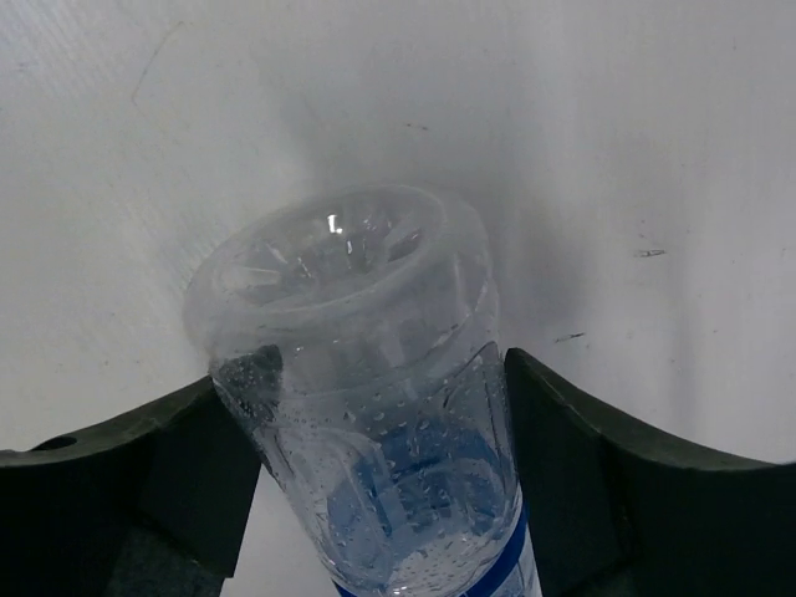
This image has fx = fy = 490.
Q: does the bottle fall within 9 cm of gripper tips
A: yes
